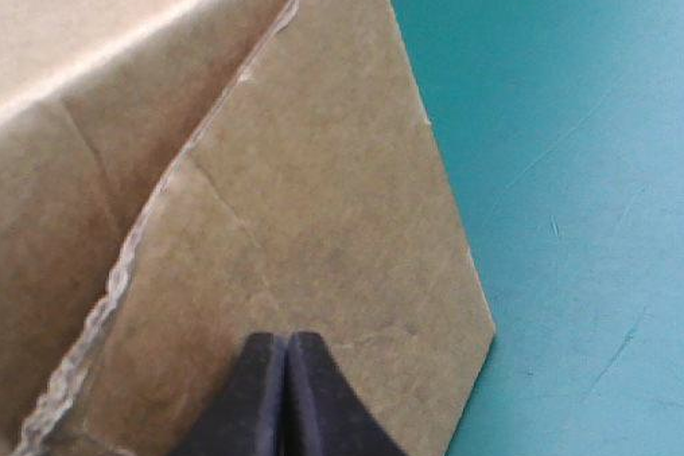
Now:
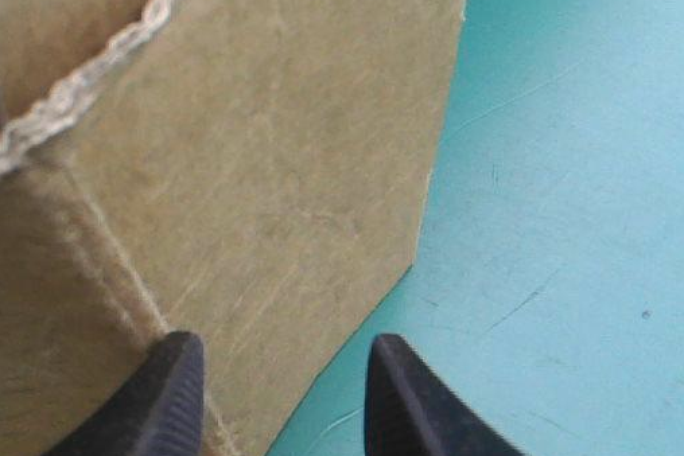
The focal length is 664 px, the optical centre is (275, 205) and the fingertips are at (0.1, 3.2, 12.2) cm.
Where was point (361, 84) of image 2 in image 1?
[349, 220]
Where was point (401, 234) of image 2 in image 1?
[466, 315]
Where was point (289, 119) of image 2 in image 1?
[289, 283]
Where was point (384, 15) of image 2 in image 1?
[343, 162]
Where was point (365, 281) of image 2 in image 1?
[447, 372]
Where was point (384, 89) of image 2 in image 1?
[376, 212]
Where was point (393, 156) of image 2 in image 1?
[418, 257]
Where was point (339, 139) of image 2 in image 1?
[351, 271]
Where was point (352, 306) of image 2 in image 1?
[443, 399]
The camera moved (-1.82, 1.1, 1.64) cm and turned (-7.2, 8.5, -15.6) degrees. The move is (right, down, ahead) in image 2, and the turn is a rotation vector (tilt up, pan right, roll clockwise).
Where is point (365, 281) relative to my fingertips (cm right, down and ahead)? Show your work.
Same point in image 1: (447, 372)
Lens distortion: small
Without the rotation = (447, 372) rotated by (7.2, -8.5, 15.6) degrees = (306, 309)
Shift in x = 306 - 365 = -59 px
Pixels from centre = 306 - 275 = 31 px
Depth = (focal length * move right - pixels from centre * move ahead) / shift = (664 * (-1.82) - 31 * 1.64) / (-59) = (-1208.48 - 50.84) / (-59) = -1259.32 / (-59) = 21.3 cm
Right of the camera = (x - centre x) * depth / focal length = (365 - 275) * 21.3 / 664 = 2.9 cm
Down from the camera = (y - centre y) * depth / focal length = (281 - 205) * 21.3 / 664 = 2.4 cm
Offset = (right, down, depth) - fingertips = (2.9, 2.4, 21.3) - (0.1, 3.2, 12.2) = (2.8, -0.8, 9.1) cm
Would the fingertips close on that exact spot? no
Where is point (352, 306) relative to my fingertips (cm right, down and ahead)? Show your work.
Same point in image 1: (443, 399)
Lens distortion: small
Without the rotation = (443, 399) rotated by (7.2, -8.5, 15.6) degrees = (295, 332)
Shift in x = 295 - 352 = -57 px
Pixels from centre = 295 - 275 = 20 px
Depth = (focal length * move right - pixels from centre * move ahead) / shift = (664 * (-1.82) - 20 * 1.64) / (-57) = (-1208.48 - 32.8) / (-57) = -1241.28 / (-57) = 21.8 cm
Right of the camera = (x - centre x) * depth / focal length = (352 - 275) * 21.8 / 664 = 2.5 cm
Down from the camera = (y - centre y) * depth / focal length = (306 - 205) * 21.8 / 664 = 3.3 cm
Offset = (right, down, depth) - fingertips = (2.5, 3.3, 21.8) - (0.1, 3.2, 12.2) = (2.4, 0.1, 9.6) cm
Would the fingertips close on that exact spot? no
